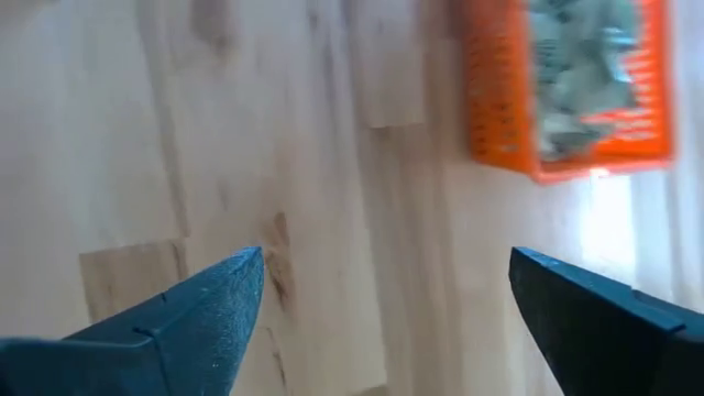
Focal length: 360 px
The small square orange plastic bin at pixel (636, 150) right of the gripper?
Yes.

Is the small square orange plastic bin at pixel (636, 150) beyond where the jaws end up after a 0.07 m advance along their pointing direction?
Yes.

